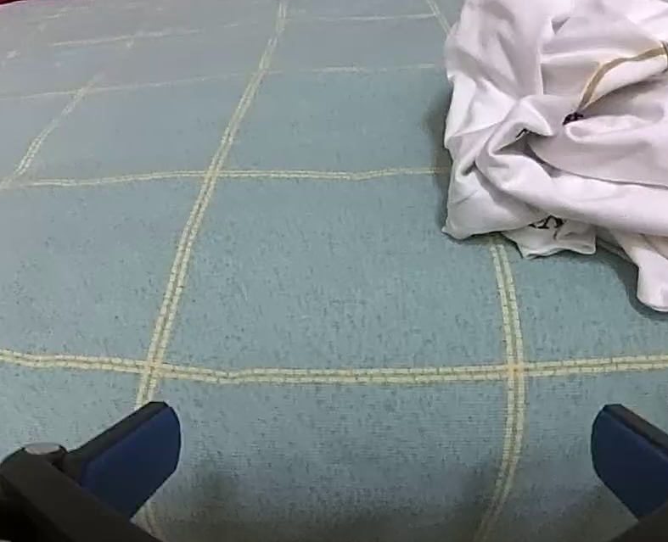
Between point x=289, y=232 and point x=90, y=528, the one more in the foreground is point x=90, y=528.
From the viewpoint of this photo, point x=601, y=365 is 25.7 cm away.
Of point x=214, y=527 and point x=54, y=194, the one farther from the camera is point x=54, y=194.
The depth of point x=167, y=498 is 23.7 cm.
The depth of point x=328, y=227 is 32.9 cm.
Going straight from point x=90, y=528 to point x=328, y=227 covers 26.4 cm.
